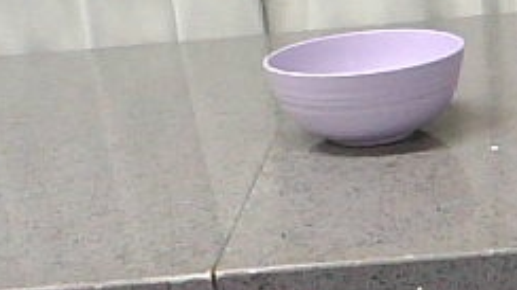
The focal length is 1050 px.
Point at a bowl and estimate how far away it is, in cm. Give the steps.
Pixel: (365, 87)
Opposite edges: (272, 87), (454, 87)
Size in the image = 454 - 272 = 182 px
Actual size: about 11.6 cm
Depth = focal length * actual size / size in the image = 1050 * 11.6 / 182 = 66.9 cm
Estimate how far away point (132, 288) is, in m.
0.517
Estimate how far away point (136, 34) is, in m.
1.126
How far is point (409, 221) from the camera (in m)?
0.557
